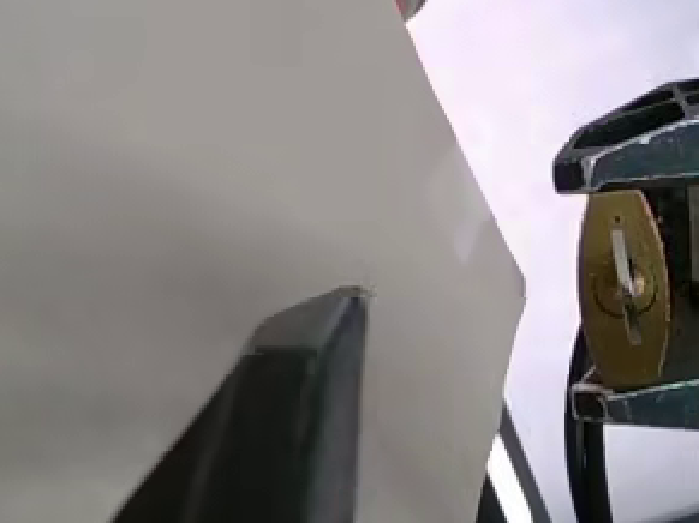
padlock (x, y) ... column 625, row 284
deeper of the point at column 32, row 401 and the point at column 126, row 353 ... point at column 126, row 353
